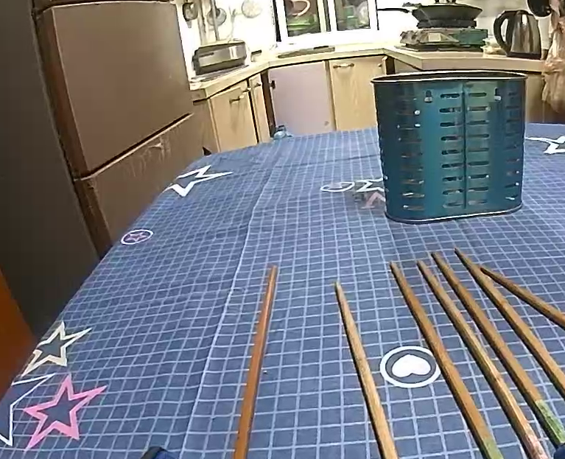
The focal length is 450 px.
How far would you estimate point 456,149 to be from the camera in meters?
0.401

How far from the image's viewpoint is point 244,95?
2242 mm

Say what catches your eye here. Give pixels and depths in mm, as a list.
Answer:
- blue star-patterned tablecloth [187,415]: 255 mm
- teal slotted metal utensil holder [450,146]: 400 mm
- fridge [113,54]: 899 mm

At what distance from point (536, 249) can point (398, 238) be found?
12.6 cm

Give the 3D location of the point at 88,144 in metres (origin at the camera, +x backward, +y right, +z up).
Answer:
(-0.829, -0.384, 0.182)

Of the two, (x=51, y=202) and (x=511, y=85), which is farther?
(x=51, y=202)

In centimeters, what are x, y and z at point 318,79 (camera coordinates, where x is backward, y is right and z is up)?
(-300.7, 21.1, 104.5)

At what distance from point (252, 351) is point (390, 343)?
9.4cm

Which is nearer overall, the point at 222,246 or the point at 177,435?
the point at 177,435

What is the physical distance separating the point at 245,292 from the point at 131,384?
12.3 centimetres

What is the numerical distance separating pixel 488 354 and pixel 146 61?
1.048 m

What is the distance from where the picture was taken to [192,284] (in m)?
0.406

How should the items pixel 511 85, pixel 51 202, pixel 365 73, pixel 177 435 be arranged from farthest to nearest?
pixel 365 73, pixel 51 202, pixel 511 85, pixel 177 435

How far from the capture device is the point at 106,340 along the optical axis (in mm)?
355

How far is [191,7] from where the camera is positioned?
3.067m

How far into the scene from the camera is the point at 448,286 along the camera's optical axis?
0.322m

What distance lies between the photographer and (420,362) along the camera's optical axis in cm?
25.5

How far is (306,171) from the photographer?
651mm
